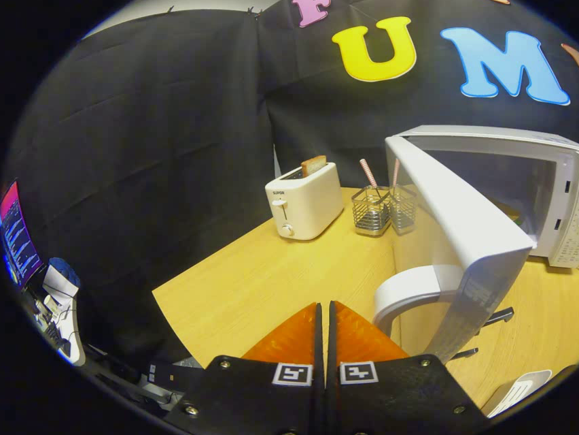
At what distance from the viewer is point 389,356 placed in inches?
2.82

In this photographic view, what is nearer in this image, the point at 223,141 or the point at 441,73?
the point at 441,73

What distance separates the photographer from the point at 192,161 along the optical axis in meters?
0.799

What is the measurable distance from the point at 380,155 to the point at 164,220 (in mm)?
845

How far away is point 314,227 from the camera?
1.821 ft

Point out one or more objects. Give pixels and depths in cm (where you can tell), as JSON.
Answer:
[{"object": "wire holder", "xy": [383, 210]}, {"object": "wooden table", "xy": [266, 283], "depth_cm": 44.9}, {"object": "toaster", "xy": [303, 201], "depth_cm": 51.6}, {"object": "curved handle", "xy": [412, 290]}, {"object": "microwave", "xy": [565, 188]}]

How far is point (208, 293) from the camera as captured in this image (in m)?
0.466

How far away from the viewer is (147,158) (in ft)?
2.221

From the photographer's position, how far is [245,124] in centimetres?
89.5

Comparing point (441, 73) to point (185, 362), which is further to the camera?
point (185, 362)

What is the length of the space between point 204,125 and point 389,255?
84.1 centimetres

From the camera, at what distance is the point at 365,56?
0.532 m

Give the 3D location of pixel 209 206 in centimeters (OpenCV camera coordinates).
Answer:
(-33.6, -5.1, 89.2)

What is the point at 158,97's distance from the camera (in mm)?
618

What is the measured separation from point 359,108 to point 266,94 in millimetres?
492

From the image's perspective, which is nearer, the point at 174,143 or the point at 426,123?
the point at 426,123

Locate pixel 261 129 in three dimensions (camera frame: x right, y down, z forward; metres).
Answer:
(-0.143, -0.459, 0.950)

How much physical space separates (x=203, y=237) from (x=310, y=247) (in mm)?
559
